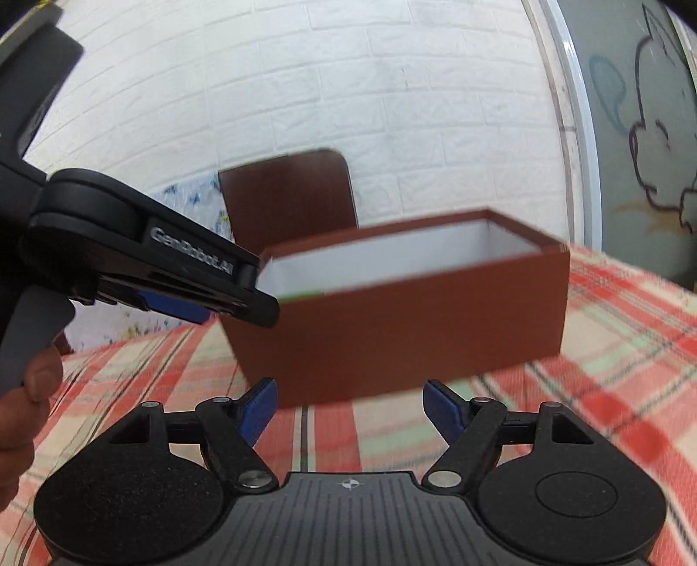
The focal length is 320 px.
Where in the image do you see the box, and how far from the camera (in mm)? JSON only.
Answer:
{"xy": [400, 331], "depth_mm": 218}

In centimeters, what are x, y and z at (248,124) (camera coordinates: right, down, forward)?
(-18.3, -30.4, 46.3)

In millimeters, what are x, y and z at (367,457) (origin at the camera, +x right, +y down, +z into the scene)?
(7, 98, 188)

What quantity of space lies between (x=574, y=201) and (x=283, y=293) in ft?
2.105

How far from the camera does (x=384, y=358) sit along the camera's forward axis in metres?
0.229

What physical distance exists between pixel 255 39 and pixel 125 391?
0.599 metres

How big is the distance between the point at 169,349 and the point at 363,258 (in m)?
0.303

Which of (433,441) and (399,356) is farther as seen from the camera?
(399,356)

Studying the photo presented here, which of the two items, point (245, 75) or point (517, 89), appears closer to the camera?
point (245, 75)

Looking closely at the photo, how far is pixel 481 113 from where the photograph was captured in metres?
0.505

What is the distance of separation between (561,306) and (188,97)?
0.627 metres

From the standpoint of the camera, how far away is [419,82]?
0.475 m

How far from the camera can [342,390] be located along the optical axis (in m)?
0.243

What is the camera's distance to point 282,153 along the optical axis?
0.487 metres

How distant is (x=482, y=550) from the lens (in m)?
0.036

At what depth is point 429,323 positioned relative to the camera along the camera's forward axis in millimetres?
216

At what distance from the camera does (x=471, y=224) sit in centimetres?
36.3

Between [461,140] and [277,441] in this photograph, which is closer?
[277,441]
